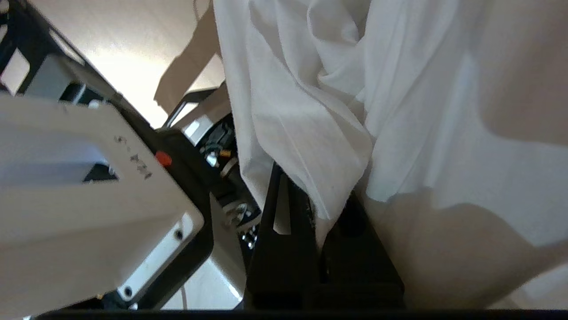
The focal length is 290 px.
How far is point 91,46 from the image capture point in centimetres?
123.0

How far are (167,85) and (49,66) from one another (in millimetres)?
738

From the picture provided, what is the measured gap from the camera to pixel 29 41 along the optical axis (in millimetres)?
379

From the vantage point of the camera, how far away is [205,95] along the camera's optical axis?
2.461 feet

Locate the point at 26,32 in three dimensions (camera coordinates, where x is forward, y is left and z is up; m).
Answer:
(0.380, 0.342, 0.170)

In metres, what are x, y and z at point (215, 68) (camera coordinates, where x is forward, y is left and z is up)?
(0.969, 0.234, 0.312)

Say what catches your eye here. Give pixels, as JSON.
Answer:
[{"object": "puffy white creased duvet", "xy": [310, 111]}]

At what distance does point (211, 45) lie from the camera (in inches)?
38.25

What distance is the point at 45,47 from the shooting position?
374 mm

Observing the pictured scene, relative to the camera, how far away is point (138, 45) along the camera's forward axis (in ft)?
3.655

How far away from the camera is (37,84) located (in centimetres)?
35.5

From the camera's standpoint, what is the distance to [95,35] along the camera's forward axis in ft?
3.984

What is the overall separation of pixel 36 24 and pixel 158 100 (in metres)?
0.715

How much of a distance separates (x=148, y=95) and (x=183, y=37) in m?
0.270
